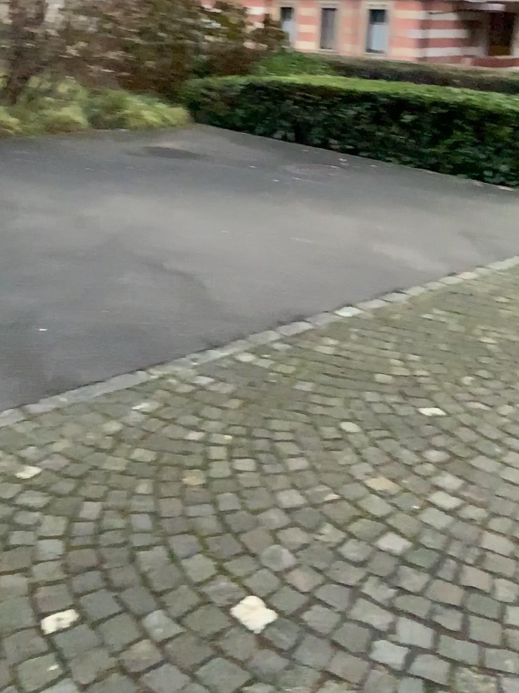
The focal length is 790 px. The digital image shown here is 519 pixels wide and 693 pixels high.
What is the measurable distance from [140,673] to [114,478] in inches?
33.7

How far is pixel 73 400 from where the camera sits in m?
3.24

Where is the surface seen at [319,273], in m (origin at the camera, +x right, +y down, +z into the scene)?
(0.37, -0.46, 4.92)

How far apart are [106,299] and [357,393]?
5.25 feet

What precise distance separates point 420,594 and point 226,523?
62cm

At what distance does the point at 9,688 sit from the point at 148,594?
43 cm

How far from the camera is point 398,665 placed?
6.66ft

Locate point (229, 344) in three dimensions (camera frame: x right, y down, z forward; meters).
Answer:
(-0.14, -0.01, 3.85)

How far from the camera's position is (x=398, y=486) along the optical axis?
277 cm

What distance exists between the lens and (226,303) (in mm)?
4359

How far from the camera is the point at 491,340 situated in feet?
13.3

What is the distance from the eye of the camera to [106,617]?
212cm

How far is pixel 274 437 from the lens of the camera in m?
3.04

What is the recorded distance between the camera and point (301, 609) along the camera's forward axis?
2.20 metres

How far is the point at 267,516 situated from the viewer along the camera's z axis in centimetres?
258

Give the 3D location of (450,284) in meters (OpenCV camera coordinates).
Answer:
(1.17, -0.38, 4.87)
